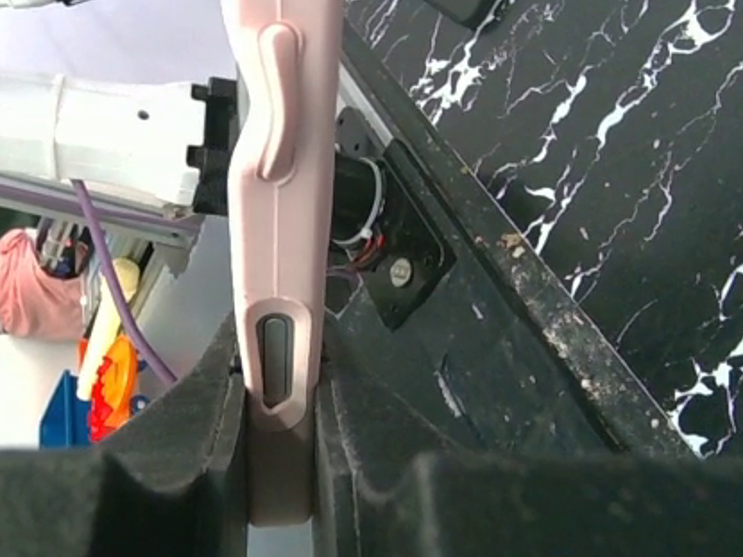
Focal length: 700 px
What distance is the pale pink phone case seen at x=289, y=15 from the camera at, in centimeters? Round it. Leave out the unit.
=> 8
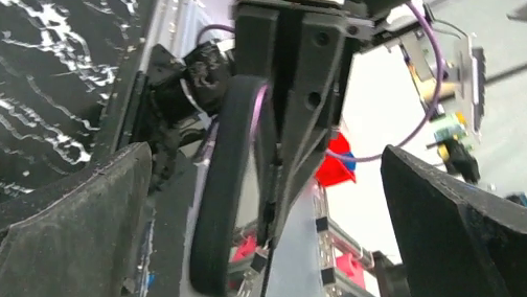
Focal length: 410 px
What distance is the phone seen at x=228, y=183 from the camera at, in centimeters? Round it. Leave out the unit.
=> 12
